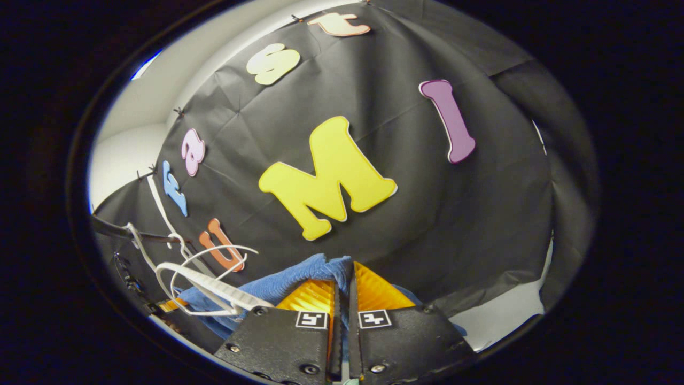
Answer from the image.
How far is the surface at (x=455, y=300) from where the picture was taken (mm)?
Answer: approximately 658 millimeters
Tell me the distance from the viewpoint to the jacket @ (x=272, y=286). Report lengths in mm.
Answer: approximately 105 millimeters
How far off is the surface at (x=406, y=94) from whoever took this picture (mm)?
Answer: approximately 382 millimeters
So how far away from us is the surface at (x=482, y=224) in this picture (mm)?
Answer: approximately 486 millimeters
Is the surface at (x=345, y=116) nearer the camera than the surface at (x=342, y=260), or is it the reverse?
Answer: the surface at (x=342, y=260)
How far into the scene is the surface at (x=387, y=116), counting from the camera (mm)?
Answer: approximately 408 millimeters
